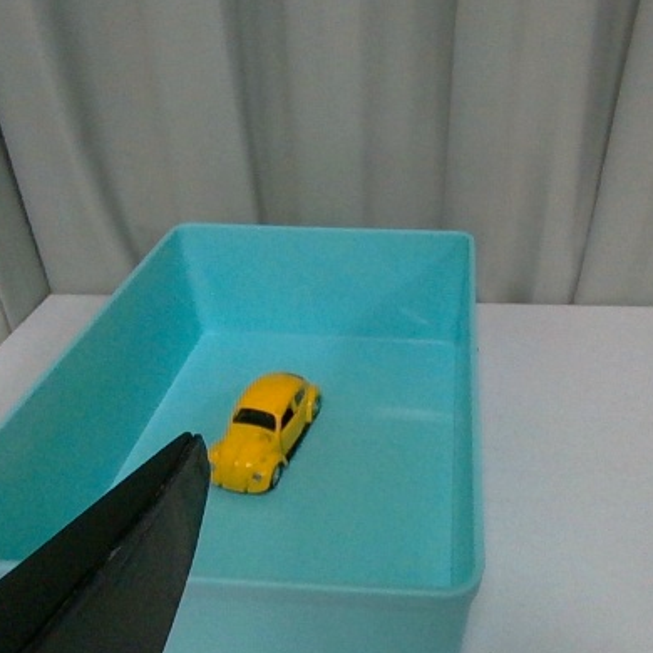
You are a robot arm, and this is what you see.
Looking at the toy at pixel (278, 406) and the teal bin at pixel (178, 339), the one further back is the teal bin.
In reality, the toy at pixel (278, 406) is 4.4 centimeters wide.
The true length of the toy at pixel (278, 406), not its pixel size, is 8.0 centimeters.
